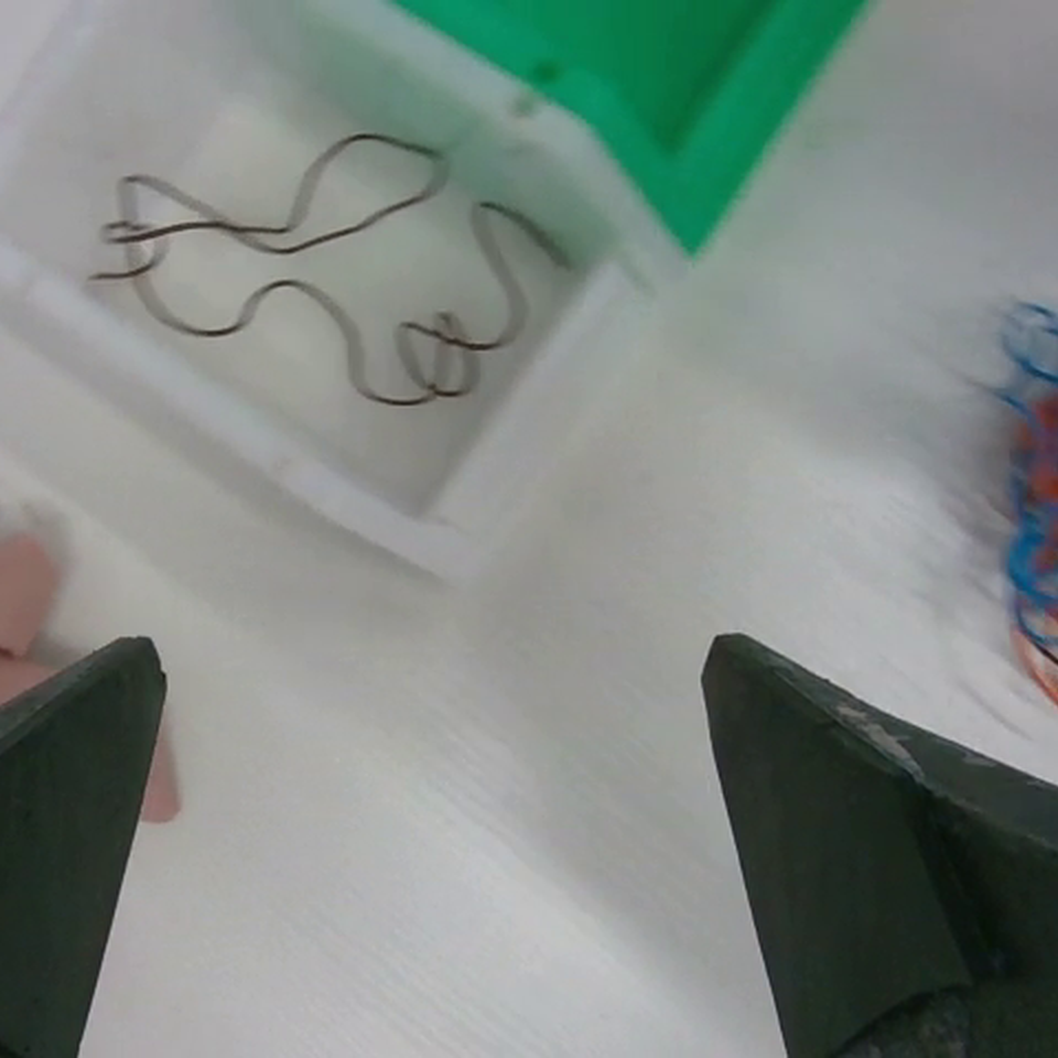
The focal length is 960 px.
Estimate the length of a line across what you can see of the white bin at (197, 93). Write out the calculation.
Actual size: about 18.6 cm
Edge pixels: (30, 69), (582, 413)
Size in pixels = sqrt((582 - 30)^2 + (413 - 69)^2) = 650 px
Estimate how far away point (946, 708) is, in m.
0.30
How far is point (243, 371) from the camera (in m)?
0.33
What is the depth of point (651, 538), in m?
0.31
